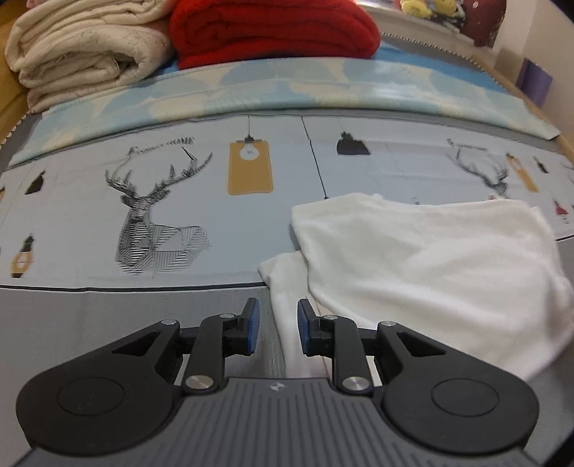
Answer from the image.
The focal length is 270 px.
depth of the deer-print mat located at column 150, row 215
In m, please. 0.316 m.
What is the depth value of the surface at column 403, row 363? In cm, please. 6.5 cm.
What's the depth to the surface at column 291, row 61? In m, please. 0.574 m.
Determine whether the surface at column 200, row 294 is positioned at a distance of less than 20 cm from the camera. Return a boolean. False
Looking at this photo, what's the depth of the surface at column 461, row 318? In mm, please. 232 mm.
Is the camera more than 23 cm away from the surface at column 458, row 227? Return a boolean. True
